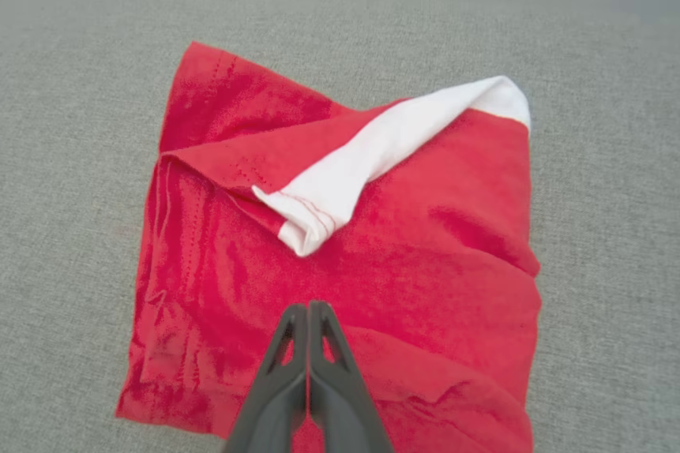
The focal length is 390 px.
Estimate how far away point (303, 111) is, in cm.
16.0
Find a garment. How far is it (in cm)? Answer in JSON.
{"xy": [336, 204], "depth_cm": 13.4}
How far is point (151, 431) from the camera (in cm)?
17.6
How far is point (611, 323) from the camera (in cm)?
16.2
